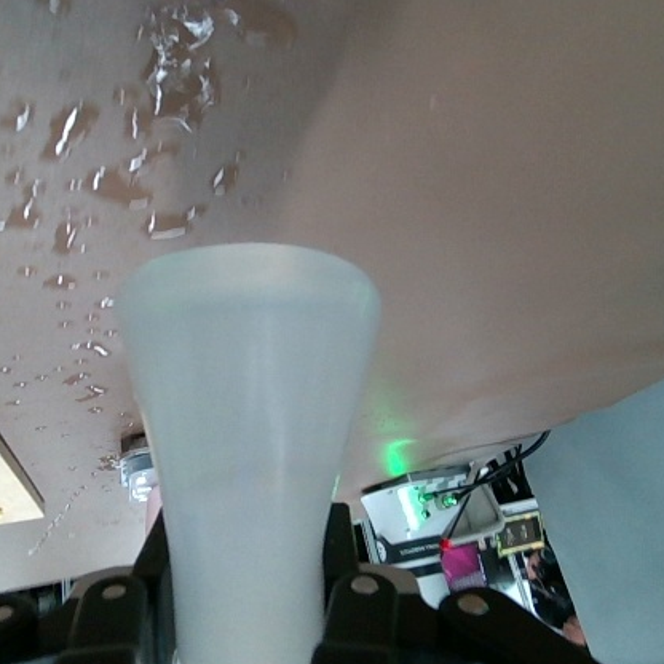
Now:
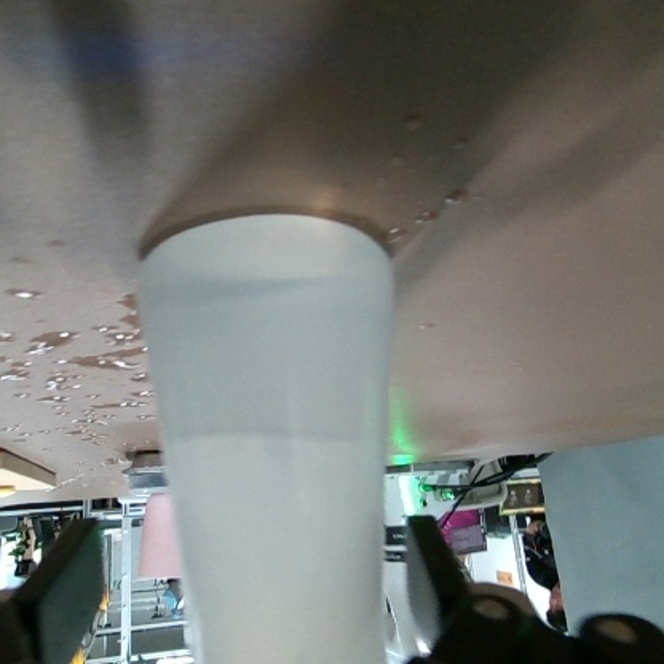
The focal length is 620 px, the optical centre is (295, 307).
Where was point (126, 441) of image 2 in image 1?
[124, 405]
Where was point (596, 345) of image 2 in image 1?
[587, 157]
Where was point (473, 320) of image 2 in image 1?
[475, 87]
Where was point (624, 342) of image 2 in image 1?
[613, 153]
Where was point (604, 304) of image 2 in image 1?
[593, 56]
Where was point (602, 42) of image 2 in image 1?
out of view
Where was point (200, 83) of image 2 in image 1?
out of view
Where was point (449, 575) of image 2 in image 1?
on the gripper
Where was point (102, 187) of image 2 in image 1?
out of view
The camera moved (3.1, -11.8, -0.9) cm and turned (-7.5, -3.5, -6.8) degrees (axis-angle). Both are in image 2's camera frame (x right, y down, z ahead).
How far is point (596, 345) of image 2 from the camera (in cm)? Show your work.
In image 1: (587, 157)
Lens distortion: small
With the camera's turn undone = (587, 157) rotated by (7.5, 3.5, 6.8) degrees = (669, 103)
Shift in y = 103 - 345 = -242 px
Pixels from centre = 103 - 307 = -204 px
Depth = (focal length * move down - pixels from centre * move ahead) / shift = (620 * (-11.8) - (-204) * (-0.9)) / (-242) = (-7316 - 183.6) / (-242) = -7499.6 / (-242) = 31.0 cm
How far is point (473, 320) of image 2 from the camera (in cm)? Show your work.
In image 1: (475, 87)
Lens distortion: small
With the camera's turn undone = (475, 87) rotated by (7.5, 3.5, 6.8) degrees = (560, 12)
Shift in y = 12 - 320 = -308 px
Pixels from centre = 12 - 307 = -295 px
Depth = (focal length * move down - pixels from centre * move ahead) / shift = (620 * (-11.8) - (-295) * (-0.9)) / (-308) = (-7316 - 265.5) / (-308) = -7581.5 / (-308) = 24.6 cm
